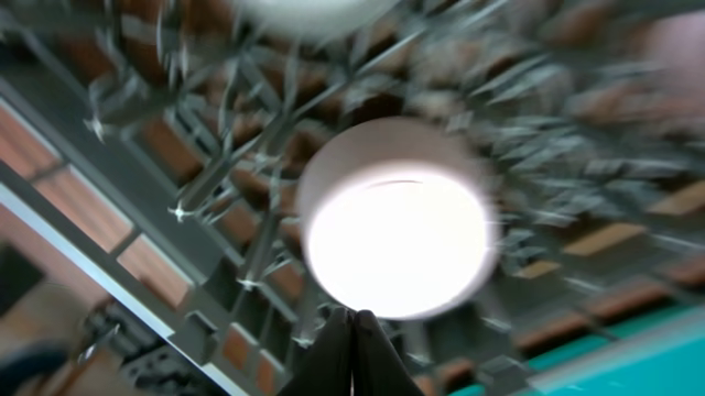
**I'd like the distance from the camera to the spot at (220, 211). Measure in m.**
I'd estimate 0.26 m.

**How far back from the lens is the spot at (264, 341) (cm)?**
Its depth is about 27 cm.

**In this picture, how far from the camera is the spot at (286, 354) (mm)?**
It's roughly 283 mm from the lens.

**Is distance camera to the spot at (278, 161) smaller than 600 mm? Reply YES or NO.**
YES.

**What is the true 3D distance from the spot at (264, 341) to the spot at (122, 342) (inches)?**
Best guess: 6 in.

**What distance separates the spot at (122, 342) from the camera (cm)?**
Close to 31 cm.

